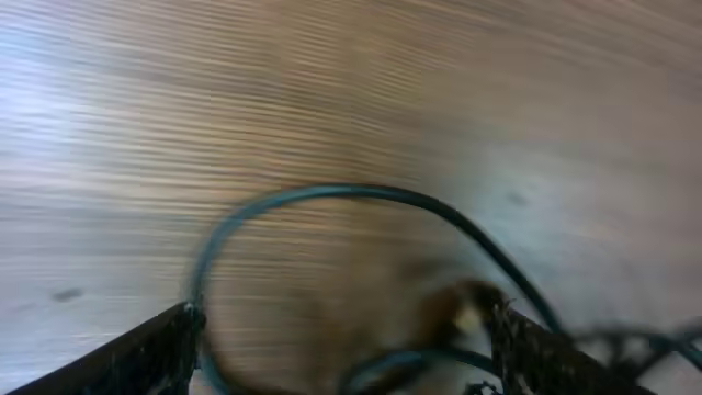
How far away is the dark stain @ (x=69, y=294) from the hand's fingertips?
113 millimeters.
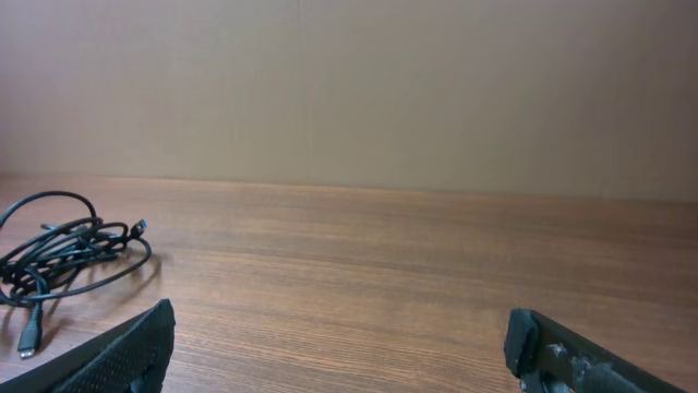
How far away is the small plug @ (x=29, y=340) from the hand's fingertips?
388 millimeters.
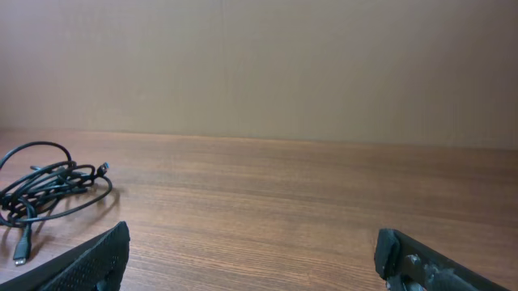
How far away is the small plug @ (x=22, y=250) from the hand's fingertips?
390 millimeters.
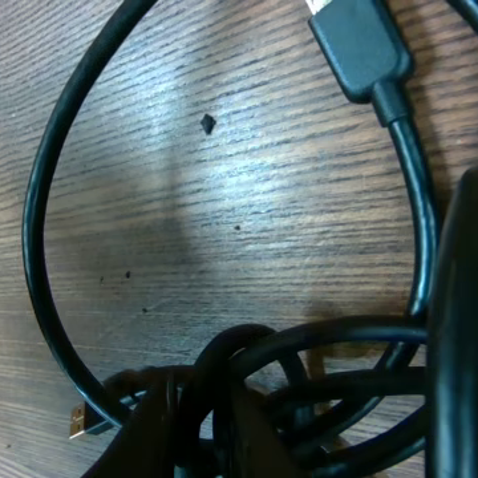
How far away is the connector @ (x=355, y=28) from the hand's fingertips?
85 millimeters.
